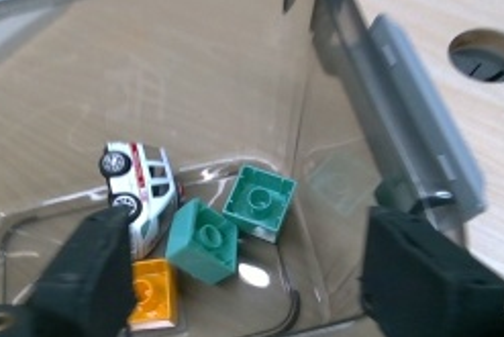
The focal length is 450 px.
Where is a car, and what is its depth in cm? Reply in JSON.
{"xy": [137, 182], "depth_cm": 23.7}
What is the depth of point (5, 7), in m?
0.19
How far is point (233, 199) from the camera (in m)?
0.25
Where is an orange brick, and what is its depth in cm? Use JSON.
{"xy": [152, 293], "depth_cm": 22.9}
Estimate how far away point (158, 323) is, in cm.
23.4
